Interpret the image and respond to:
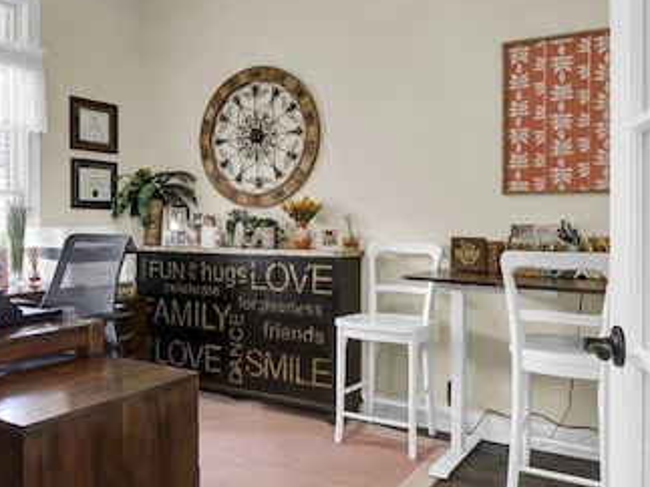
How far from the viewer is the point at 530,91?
3422 millimetres

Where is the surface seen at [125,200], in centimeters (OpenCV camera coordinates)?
(-139, -30, 432)

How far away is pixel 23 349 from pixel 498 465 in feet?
7.35

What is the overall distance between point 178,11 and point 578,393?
3.44 meters

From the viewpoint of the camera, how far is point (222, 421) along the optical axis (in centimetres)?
354

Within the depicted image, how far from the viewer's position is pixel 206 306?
392 cm

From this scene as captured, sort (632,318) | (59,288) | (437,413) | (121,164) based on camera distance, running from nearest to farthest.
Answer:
(632,318), (59,288), (437,413), (121,164)

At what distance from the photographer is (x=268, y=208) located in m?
4.15

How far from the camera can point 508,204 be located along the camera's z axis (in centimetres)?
349

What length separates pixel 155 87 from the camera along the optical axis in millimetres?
4544

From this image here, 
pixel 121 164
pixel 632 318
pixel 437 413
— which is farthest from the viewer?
pixel 121 164

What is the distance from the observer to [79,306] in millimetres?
2729

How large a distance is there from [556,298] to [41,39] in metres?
3.26

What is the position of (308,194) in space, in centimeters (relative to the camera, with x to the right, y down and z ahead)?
(-11, -31, 401)

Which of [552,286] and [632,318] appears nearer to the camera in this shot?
[632,318]

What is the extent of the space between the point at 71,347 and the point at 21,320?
8.3 inches

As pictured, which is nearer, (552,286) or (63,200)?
(552,286)

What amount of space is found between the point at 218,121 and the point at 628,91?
3334mm

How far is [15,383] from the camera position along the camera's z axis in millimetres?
1705

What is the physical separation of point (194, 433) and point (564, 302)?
2155 mm

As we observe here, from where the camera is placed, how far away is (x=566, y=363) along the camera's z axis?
2701 millimetres

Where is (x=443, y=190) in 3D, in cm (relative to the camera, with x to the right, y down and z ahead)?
(62, -30, 363)

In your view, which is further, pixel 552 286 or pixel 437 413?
pixel 437 413
